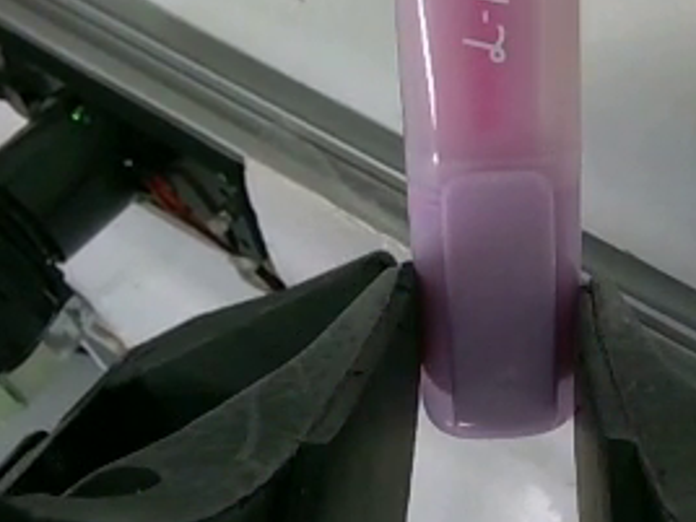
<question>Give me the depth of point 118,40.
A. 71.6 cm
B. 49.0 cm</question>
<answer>B. 49.0 cm</answer>
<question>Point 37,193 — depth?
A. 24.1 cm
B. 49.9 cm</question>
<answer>B. 49.9 cm</answer>
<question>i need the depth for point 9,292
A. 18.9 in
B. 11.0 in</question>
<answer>A. 18.9 in</answer>
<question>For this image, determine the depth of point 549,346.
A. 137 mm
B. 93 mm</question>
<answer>A. 137 mm</answer>
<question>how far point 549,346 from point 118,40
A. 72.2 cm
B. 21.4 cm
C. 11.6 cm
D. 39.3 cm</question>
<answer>D. 39.3 cm</answer>
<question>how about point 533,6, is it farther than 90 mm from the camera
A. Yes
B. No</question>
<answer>A. Yes</answer>
